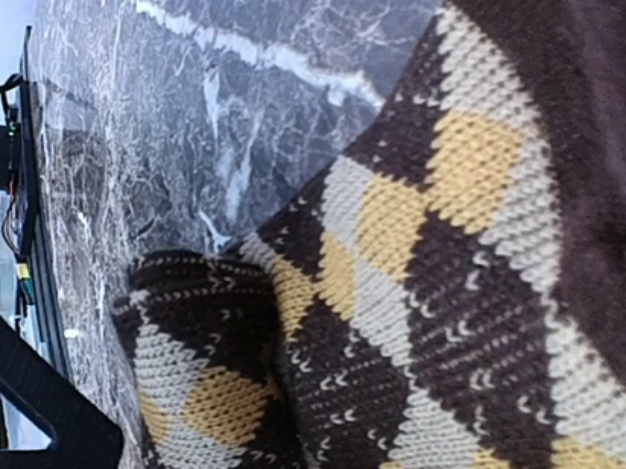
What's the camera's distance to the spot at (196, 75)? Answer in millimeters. It's 141mm away.
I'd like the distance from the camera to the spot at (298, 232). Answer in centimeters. The depth is 9.3cm.
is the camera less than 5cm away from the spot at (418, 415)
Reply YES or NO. NO.
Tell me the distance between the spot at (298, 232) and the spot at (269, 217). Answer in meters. My estimate is 0.010m.
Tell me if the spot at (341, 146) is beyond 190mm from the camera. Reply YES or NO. NO.
